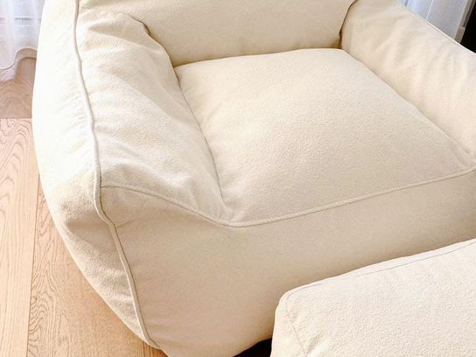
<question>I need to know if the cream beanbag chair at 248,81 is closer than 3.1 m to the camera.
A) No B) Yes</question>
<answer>B) Yes</answer>
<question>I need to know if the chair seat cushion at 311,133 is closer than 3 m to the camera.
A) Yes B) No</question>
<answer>A) Yes</answer>
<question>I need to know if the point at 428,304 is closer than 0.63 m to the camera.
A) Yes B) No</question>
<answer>B) No</answer>
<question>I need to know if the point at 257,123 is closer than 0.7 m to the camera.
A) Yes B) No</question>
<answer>B) No</answer>
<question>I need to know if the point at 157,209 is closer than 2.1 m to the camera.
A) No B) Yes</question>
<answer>B) Yes</answer>
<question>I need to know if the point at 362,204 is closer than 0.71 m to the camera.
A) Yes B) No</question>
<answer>B) No</answer>
